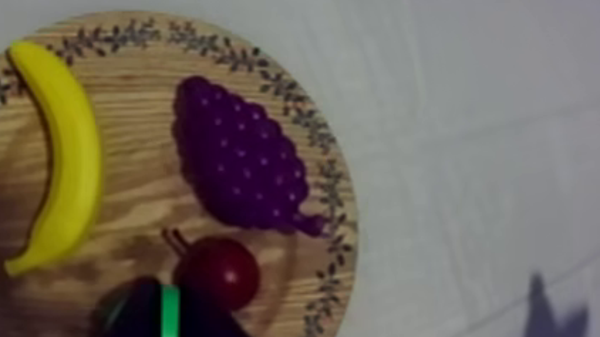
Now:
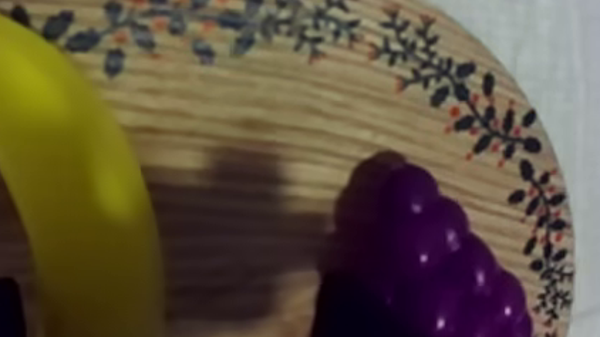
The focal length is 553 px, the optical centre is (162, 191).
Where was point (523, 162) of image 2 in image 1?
[262, 71]
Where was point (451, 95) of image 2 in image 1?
[209, 50]
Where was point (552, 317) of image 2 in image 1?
[325, 149]
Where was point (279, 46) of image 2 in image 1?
[129, 45]
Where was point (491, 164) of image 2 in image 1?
[243, 75]
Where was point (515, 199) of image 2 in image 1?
[264, 89]
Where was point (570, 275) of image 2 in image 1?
[324, 124]
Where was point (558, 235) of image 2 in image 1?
[302, 103]
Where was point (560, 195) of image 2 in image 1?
[293, 83]
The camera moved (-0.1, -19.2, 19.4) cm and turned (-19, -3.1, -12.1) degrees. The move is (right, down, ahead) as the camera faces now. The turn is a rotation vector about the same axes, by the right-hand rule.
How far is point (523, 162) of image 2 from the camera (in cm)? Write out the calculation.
Same point in image 1: (262, 71)
Lens distortion: too large to triangulate
Estimated depth ~ 16.7 cm
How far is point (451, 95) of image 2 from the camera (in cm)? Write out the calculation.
Same point in image 1: (209, 50)
Lens distortion: too large to triangulate
Estimated depth ~ 16.0 cm
